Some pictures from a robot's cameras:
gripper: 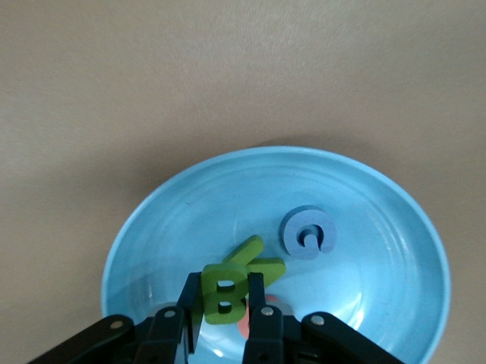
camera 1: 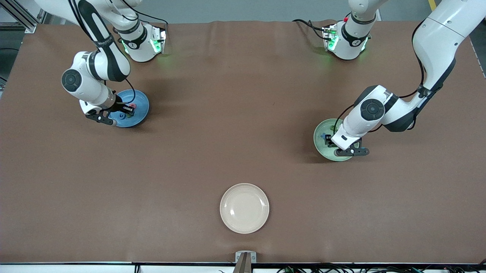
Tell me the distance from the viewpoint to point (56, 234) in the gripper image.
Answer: approximately 180mm
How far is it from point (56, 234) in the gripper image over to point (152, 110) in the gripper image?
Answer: approximately 99mm
